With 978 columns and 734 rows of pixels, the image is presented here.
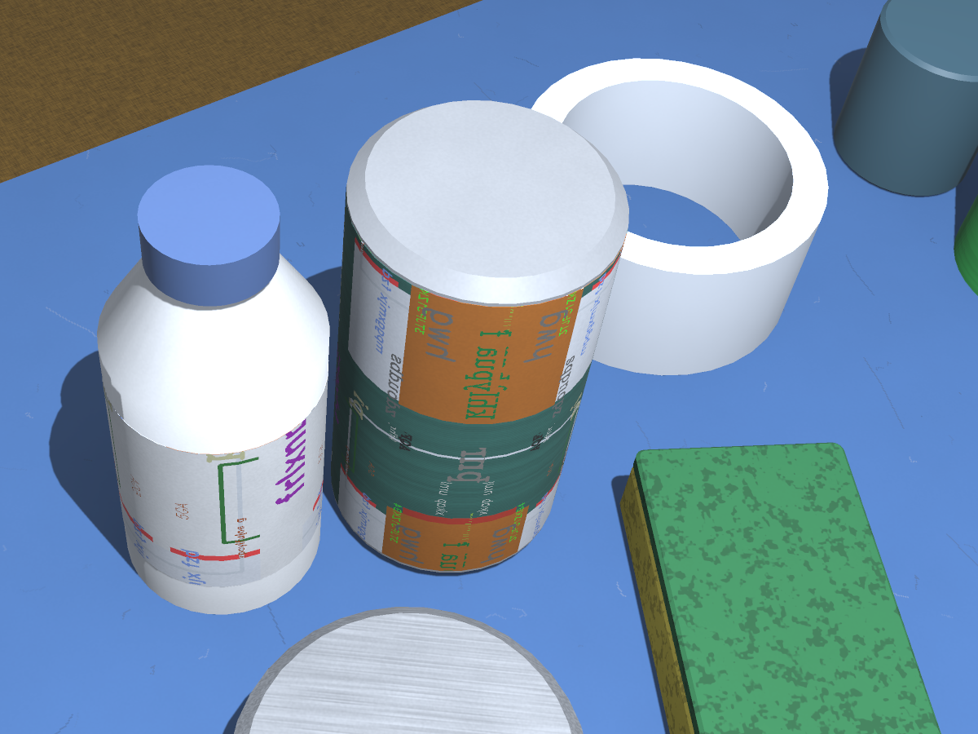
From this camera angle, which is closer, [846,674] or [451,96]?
[846,674]

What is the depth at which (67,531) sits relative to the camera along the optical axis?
398mm

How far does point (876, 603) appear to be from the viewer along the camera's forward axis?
0.382m

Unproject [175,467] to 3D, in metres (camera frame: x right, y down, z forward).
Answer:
(-0.073, 0.024, 0.334)

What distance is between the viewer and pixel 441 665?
347 mm

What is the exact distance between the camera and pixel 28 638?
0.376m

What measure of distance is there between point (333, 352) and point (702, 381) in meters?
0.118

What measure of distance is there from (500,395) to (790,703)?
11.0 centimetres

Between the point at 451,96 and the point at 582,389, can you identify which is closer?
the point at 582,389

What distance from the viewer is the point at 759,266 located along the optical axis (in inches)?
16.80

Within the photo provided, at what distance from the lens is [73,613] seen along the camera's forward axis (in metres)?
0.382

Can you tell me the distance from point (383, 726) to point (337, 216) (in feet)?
0.670

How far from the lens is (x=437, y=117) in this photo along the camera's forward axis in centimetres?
34.1

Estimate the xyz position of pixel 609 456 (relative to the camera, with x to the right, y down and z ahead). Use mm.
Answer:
(37, 27, 436)

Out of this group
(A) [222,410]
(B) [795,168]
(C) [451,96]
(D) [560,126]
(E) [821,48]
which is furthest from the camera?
(E) [821,48]

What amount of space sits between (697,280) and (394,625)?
143 mm

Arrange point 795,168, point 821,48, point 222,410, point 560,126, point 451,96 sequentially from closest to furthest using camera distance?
1. point 222,410
2. point 560,126
3. point 795,168
4. point 451,96
5. point 821,48

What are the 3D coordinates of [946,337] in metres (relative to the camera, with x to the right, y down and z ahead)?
(0.155, -0.010, 0.484)

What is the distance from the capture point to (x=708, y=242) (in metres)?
0.499

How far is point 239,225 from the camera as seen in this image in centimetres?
30.5

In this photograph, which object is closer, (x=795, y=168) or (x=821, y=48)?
(x=795, y=168)

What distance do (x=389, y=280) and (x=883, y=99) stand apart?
0.258m

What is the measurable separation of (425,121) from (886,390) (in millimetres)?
203
